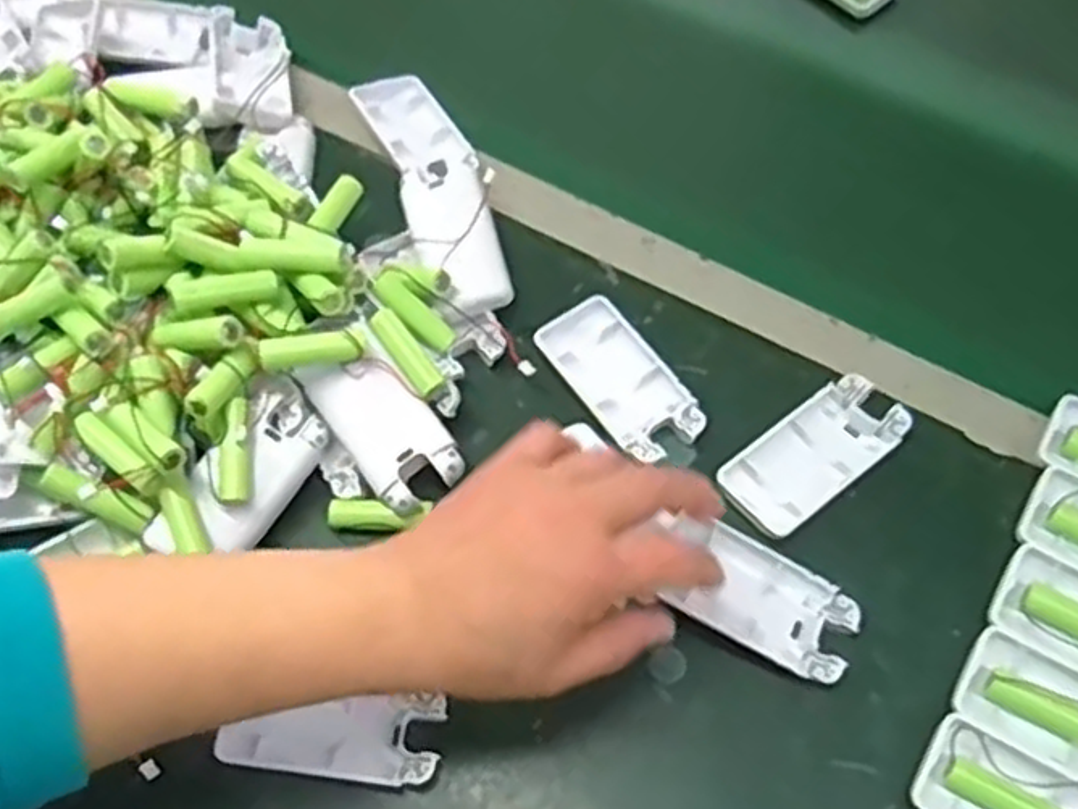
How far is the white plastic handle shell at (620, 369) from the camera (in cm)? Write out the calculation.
Opposite edges: (576, 305), (690, 445)
Actual size ≈ 9.2 cm
Size in the image = √((690 - 576)² + (445 - 305)²) = 181 px
Focal length ≈ 1010 px
Distance = focal length · actual size / size in the image = 1010 · 9.2 / 181 = 51.3 cm
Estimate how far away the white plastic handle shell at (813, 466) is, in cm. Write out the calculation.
Opposite edges: (752, 524), (898, 404)
Actual size ≈ 9.2 cm
Size in the image = √((898 - 752)² + (524 - 404)²) = 189 px
Distance = focal length · actual size / size in the image = 1010 · 9.2 / 189 = 49.2 cm
